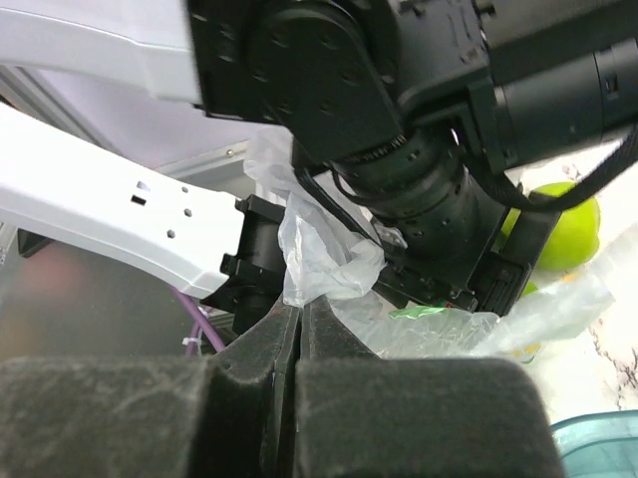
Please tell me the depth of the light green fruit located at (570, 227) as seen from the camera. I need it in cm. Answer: About 31.0cm from the camera.
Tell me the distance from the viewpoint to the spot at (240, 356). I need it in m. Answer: Approximately 0.080m.
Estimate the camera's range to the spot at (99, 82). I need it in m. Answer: The spot at (99, 82) sits about 0.474m away.
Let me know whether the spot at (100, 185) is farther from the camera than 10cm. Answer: yep
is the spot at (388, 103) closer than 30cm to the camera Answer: yep
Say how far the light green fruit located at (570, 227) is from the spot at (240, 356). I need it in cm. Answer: 31.7cm or so.
